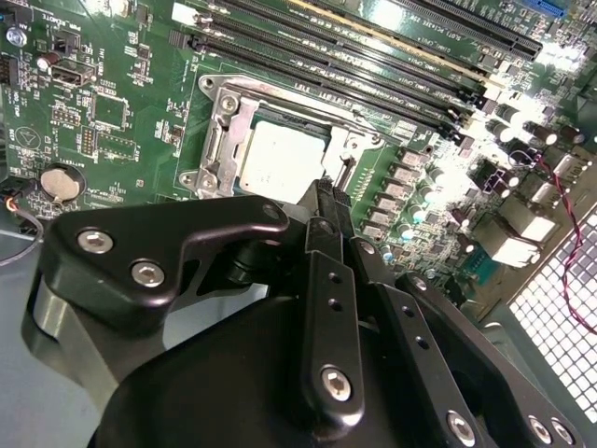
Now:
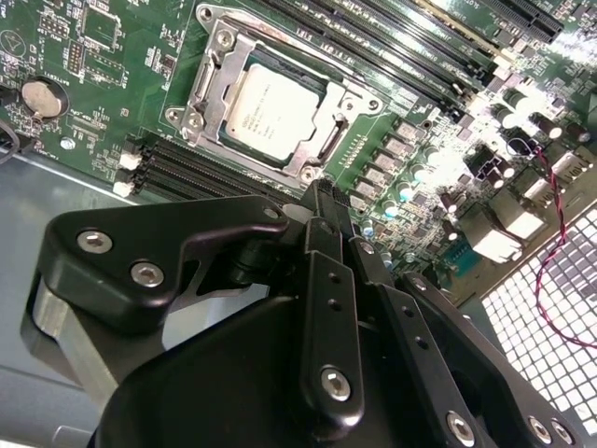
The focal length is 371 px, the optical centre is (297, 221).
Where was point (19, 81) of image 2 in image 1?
[36, 171]
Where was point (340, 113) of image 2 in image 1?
[347, 152]
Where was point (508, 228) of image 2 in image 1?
[523, 233]
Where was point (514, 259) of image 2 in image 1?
[533, 261]
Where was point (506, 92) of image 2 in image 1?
[498, 109]
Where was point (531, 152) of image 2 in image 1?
[532, 161]
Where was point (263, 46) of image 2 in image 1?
[266, 104]
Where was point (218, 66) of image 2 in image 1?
[226, 128]
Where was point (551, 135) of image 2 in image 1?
[548, 142]
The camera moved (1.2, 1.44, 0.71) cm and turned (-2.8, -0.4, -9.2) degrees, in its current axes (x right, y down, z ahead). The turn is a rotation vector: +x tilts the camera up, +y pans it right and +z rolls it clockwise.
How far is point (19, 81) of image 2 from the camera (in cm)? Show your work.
Same point in image 1: (36, 171)
Lens distortion: small
With the camera's turn undone = (36, 171) rotated by (2.8, 0.4, 9.2) degrees = (50, 111)
Parallax in x = 50 - 19 = 31 px
Pixels from centre = 50 - 297 = -247 px
Depth = (focal length × move right - pixels from centre × move ahead) / parallax = (371 × 1.2 - (-247) × 0.71) / 31 = (445.2 - (-175.37)) / 31 = 620.57 / 31 = 20.0 cm
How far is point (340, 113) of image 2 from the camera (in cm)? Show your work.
Same point in image 1: (347, 152)
Lens distortion: small
With the camera's turn undone = (347, 152) rotated by (2.8, 0.4, 9.2) degrees = (362, 142)
Parallax in y = 142 - 113 = 29 px
Pixels from centre = 142 - 221 = -79 px
Depth = (focal length × move down - pixels from centre × move ahead) / parallax = (371 × 1.44 - (-79) × 0.71) / 29 = (534.24 - (-56.09)) / 29 = 590.33 / 29 = 20.4 cm
